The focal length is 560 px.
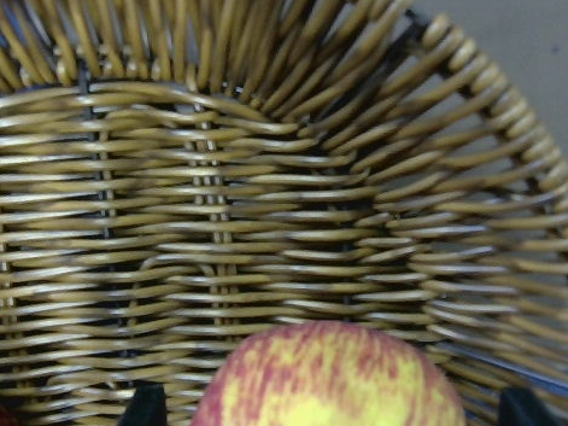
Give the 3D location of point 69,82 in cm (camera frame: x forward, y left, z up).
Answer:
(14.6, 5.6, 3.4)

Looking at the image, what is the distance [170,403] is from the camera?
0.169m

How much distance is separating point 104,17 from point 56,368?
10.2 centimetres

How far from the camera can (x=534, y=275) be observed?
0.456 ft

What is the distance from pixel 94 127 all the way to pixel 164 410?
77 mm

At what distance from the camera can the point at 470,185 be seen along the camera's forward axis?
13.7 cm

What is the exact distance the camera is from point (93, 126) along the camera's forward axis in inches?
5.84

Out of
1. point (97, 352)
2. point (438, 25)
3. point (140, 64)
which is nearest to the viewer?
point (438, 25)

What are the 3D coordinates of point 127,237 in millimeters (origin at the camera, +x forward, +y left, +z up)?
(157, 44, -7)

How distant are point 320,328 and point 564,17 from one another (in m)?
0.107

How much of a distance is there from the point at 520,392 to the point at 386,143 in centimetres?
7.2

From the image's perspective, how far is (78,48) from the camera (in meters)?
0.142

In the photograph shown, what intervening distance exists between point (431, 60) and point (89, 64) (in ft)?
0.280

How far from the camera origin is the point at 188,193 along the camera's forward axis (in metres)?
0.154

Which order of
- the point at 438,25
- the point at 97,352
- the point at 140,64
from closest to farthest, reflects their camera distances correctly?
the point at 438,25
the point at 140,64
the point at 97,352

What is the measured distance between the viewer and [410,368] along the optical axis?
0.392 feet

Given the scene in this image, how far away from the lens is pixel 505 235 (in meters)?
0.140

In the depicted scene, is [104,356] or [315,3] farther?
[104,356]

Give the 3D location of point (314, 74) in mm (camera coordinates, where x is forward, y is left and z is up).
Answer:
(136, -7, 34)

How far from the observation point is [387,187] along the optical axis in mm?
155

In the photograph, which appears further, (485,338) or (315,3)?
(485,338)

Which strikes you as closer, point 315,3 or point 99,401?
point 315,3

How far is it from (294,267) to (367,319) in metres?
0.027
